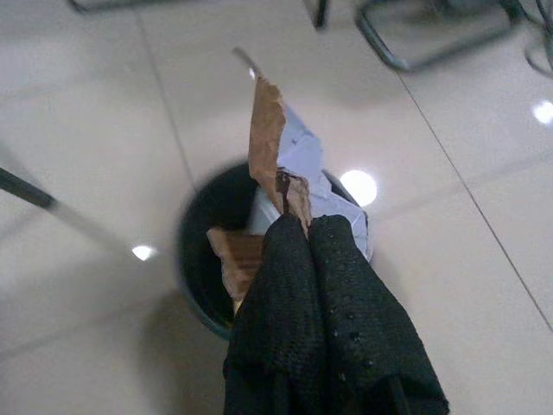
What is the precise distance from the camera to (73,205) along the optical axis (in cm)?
68.8

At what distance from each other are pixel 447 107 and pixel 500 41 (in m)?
0.267

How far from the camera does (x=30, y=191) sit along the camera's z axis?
0.622 meters

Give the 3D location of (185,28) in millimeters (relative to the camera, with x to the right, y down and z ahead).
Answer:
(-236, -441, 854)

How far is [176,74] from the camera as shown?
810 millimetres

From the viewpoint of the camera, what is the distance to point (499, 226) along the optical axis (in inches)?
28.60

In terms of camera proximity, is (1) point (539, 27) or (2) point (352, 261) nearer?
(2) point (352, 261)

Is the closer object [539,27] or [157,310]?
[157,310]

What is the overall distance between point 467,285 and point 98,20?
103.3 cm

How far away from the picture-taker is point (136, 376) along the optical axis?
0.599 metres

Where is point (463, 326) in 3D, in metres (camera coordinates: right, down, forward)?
(0.339, 0.220, 0.649)

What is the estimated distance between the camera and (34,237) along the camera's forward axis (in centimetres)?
66.4

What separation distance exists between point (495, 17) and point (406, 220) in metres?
0.642

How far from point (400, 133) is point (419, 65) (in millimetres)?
185

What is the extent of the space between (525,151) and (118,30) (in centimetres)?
100.3

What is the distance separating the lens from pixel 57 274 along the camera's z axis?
645 mm

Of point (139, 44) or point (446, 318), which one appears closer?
point (446, 318)

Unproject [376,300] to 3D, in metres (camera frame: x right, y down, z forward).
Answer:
(0.017, 0.016, 0.062)

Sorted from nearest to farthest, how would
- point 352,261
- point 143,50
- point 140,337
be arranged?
point 352,261 < point 140,337 < point 143,50

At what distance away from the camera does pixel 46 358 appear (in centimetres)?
60.2

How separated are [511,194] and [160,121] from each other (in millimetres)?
780

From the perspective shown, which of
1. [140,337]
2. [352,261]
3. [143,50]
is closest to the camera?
[352,261]

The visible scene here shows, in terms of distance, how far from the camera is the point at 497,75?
85.6cm
